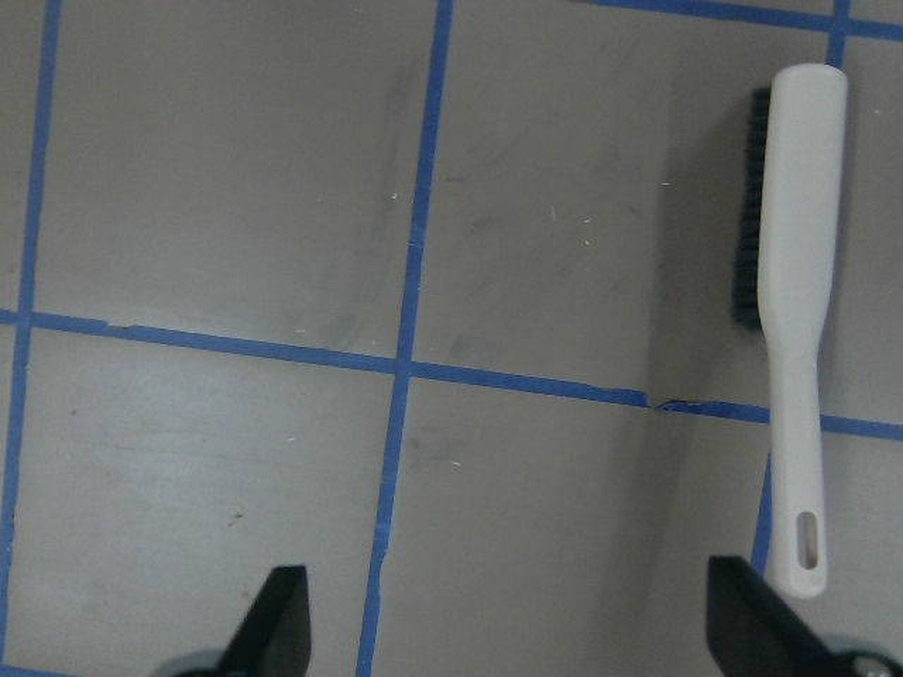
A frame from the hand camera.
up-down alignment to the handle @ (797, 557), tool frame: 3 inches down
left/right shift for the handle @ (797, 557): 6 inches to the right
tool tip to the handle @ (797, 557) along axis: 6 inches
